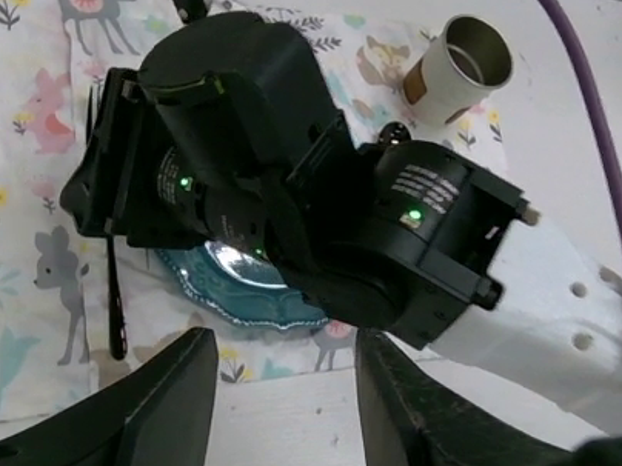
Point column 222, row 316 and point column 139, row 406: which one is nearer to the camera? Looks like point column 139, row 406.
What's the camera's distance to point column 28, row 380 (metres)? 0.400 metres, roughly.
Where along the depth axis is point column 401, row 231, counting from the camera (metres)? 0.241 metres, roughly.
Estimate the distance from the camera to point column 236, row 29. In metres, please. Roughly 0.253 metres.
What's the depth to point column 471, row 300 (metres)? Depth: 0.239 metres.
At what distance from the camera does point column 575, row 319 appear (metres)? Approximately 0.244 metres.
